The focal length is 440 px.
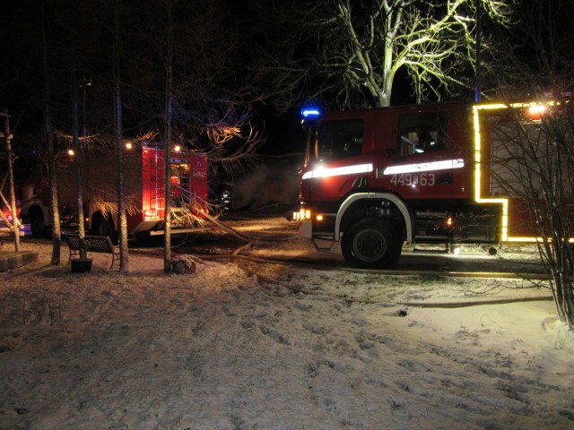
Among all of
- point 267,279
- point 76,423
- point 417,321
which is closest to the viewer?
point 76,423

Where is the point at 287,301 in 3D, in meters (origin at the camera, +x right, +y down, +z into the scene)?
(0.01, 1.23, 6.19)

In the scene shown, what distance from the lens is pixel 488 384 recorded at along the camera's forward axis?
3572mm

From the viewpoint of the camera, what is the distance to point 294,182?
31.9 m

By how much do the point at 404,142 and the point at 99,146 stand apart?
25.3 ft

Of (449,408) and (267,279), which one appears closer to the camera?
(449,408)

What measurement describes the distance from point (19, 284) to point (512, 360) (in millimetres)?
7273

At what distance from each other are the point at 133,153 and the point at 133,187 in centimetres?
98

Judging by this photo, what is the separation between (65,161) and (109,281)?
722 centimetres

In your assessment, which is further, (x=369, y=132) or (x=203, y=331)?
(x=369, y=132)

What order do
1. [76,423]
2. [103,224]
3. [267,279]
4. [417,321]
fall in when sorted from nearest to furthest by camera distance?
[76,423] < [417,321] < [267,279] < [103,224]

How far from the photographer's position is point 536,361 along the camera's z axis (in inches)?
157

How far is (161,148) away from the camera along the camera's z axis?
459 inches

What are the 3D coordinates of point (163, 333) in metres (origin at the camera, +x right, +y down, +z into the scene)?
(-1.34, 1.29, 4.75)

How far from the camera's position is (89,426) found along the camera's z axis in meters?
2.95

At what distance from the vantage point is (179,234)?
14828mm

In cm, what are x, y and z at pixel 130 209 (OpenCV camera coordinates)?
(-442, -16, 1230)

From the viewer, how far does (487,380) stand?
366 cm

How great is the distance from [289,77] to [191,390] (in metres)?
14.6

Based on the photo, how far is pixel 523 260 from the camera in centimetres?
941

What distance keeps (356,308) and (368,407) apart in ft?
8.61

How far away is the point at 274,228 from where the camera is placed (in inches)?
699

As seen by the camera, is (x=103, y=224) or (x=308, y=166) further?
(x=103, y=224)
